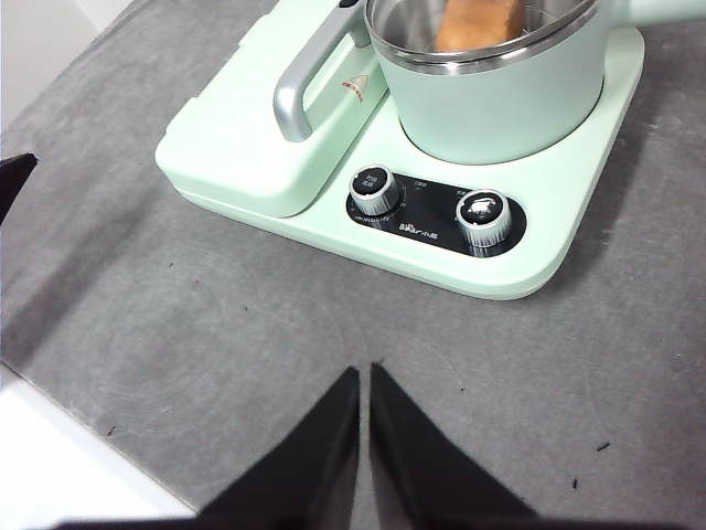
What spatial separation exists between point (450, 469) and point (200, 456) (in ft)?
1.121

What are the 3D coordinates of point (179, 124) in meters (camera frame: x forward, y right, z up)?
(0.452, -0.166, 0.126)

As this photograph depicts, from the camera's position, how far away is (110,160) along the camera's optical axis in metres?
0.622

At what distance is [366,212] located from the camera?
1.181ft

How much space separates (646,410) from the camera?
0.295 metres

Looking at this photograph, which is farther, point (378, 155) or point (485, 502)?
point (378, 155)

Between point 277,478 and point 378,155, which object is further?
point 378,155

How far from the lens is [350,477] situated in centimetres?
10.1

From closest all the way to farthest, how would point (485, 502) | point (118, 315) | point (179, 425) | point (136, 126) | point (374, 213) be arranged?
1. point (485, 502)
2. point (374, 213)
3. point (179, 425)
4. point (118, 315)
5. point (136, 126)

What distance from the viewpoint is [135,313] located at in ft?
1.541

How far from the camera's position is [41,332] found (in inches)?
19.51

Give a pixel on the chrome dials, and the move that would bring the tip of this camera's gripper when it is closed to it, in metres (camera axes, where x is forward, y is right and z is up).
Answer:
(377, 189), offset (0.229, 0.010, 0.082)

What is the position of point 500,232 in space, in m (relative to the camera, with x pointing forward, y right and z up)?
(0.314, 0.087, 0.020)

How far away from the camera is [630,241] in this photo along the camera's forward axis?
1.159 feet

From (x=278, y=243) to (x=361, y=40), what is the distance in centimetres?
18.8

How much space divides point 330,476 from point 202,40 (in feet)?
2.491

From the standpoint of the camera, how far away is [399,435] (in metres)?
0.087

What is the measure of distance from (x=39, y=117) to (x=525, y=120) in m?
0.736
